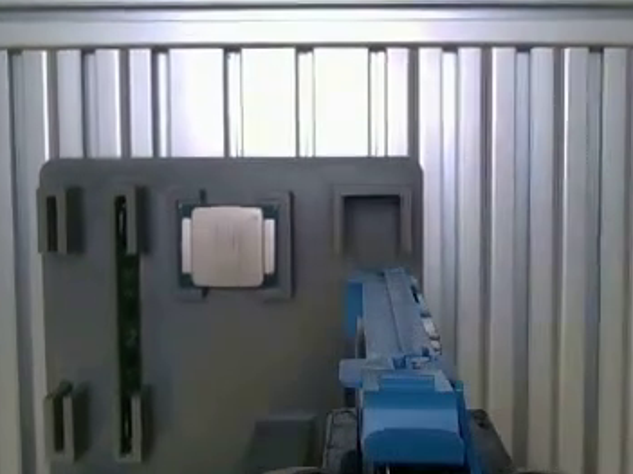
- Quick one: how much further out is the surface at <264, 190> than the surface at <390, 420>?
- 25.9 cm
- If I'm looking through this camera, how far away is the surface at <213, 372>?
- 39.3 cm
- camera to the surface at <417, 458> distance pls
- 11.9 cm
